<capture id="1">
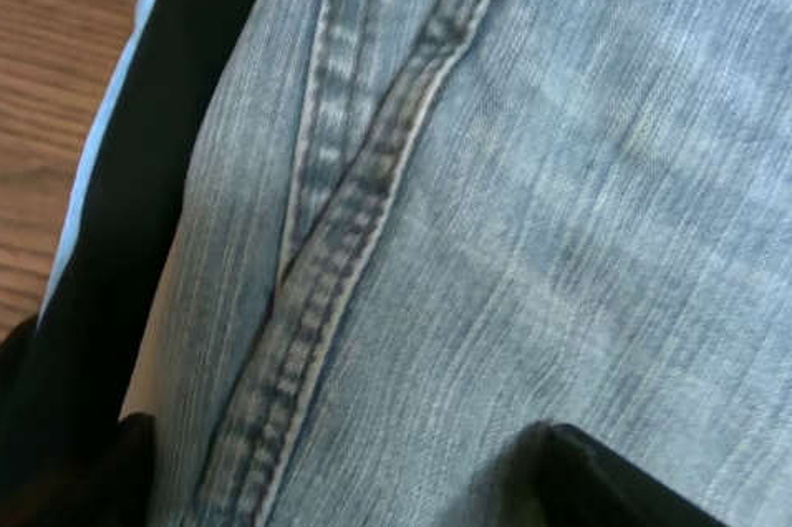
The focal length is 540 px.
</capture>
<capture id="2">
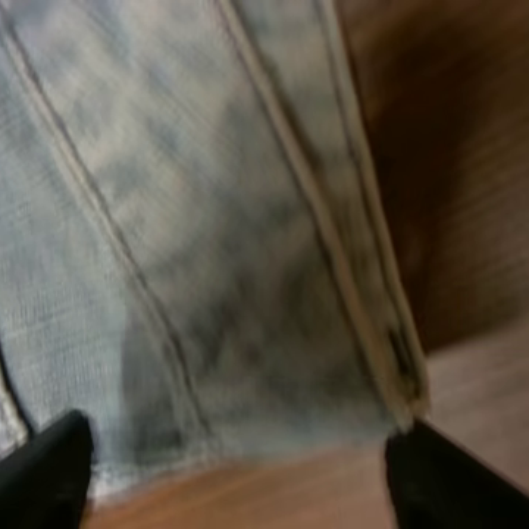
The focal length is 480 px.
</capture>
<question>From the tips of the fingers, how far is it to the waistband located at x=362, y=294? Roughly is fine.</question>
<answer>0.04 metres</answer>
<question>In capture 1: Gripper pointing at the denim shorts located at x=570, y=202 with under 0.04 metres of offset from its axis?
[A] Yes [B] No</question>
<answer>B</answer>
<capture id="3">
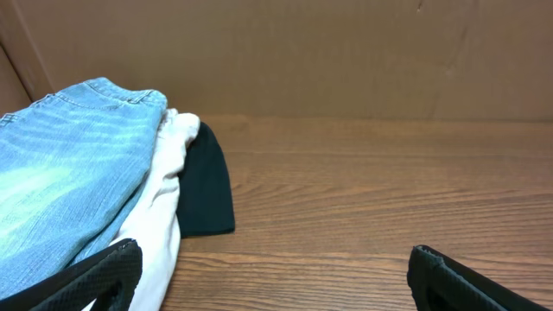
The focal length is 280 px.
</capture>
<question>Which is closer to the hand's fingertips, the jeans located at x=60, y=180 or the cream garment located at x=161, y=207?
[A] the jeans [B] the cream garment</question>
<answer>B</answer>
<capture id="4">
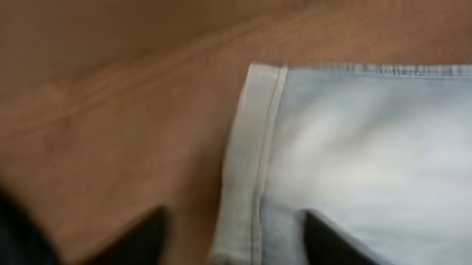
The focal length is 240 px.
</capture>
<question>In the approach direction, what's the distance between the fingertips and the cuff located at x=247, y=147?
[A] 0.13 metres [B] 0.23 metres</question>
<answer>A</answer>
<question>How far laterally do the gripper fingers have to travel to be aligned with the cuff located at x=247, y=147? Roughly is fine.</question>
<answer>right by 0.01 metres</answer>
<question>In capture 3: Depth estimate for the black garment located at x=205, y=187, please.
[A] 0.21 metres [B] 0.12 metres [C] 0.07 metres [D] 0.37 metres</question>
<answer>D</answer>
